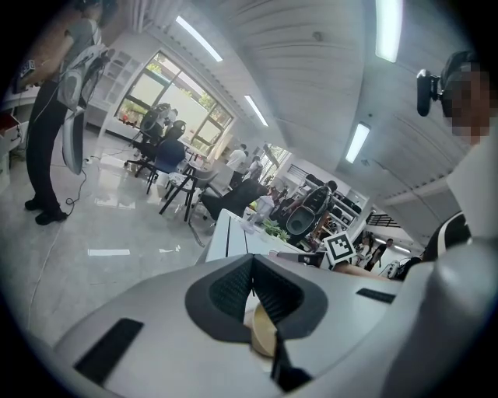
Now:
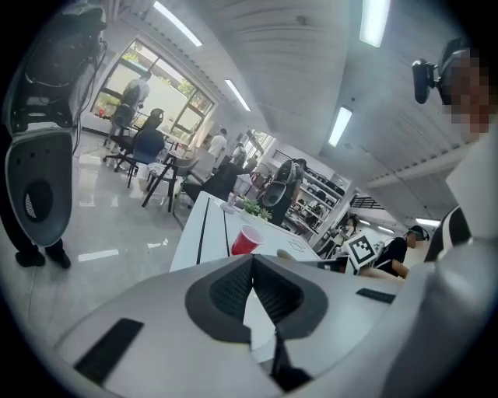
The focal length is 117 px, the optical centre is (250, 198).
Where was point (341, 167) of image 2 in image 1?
[358, 183]
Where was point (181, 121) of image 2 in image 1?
[201, 133]
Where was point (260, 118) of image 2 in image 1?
[277, 133]
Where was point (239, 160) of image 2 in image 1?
[255, 174]
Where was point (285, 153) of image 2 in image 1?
[300, 168]
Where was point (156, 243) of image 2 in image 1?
[168, 250]
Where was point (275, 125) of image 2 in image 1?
[291, 140]
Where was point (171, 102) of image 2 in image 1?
[192, 115]
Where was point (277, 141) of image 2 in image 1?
[293, 156]
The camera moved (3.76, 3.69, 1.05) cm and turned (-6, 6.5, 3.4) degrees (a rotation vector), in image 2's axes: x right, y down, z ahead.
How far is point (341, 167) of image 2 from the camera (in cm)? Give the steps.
Same point in image 1: (358, 183)
Lens distortion: too large to triangulate
Estimated depth ≈ 304.1 cm
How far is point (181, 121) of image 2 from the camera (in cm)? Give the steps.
Same point in image 1: (201, 133)
Lens distortion: too large to triangulate
Estimated depth ≈ 324.1 cm
